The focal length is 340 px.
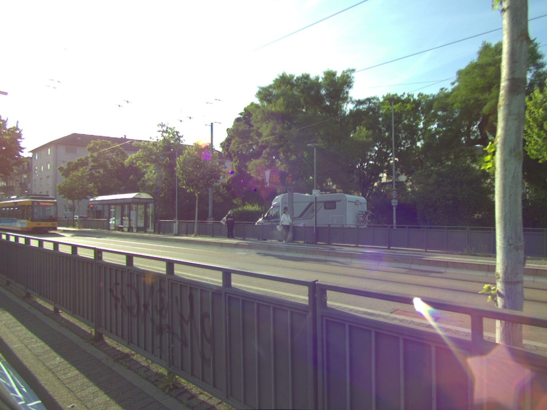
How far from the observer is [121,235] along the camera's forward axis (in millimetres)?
24286

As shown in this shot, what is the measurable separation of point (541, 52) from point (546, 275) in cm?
882

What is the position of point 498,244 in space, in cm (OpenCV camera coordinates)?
(741, 125, 1114)

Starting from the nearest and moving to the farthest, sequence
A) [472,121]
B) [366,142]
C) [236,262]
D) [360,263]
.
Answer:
[360,263] < [236,262] < [472,121] < [366,142]

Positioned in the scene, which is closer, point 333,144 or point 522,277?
point 522,277

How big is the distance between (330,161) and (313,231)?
30.6ft

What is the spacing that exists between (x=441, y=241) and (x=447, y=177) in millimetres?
8836

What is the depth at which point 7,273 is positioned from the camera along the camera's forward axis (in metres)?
6.36

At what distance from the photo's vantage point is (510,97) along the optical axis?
1587 millimetres

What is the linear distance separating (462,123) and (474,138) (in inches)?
44.6

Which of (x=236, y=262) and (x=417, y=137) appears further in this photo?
(x=417, y=137)

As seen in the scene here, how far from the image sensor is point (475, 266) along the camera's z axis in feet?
30.0

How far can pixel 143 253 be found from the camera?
49.6 feet

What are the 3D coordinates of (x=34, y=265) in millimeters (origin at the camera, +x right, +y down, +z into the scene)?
(-3713, 913, 5332)

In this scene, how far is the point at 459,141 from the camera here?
21.2 meters

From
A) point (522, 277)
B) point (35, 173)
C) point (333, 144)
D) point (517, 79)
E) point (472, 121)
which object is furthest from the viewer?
point (35, 173)

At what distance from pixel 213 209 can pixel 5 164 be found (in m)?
26.3

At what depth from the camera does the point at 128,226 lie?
2885 centimetres

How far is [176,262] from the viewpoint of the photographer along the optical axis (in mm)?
11928

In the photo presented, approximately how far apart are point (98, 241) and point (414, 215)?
70.8 ft

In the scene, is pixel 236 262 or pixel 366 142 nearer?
pixel 236 262

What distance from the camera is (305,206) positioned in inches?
724

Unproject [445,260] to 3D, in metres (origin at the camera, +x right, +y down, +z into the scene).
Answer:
(4.91, 1.54, 9.65)
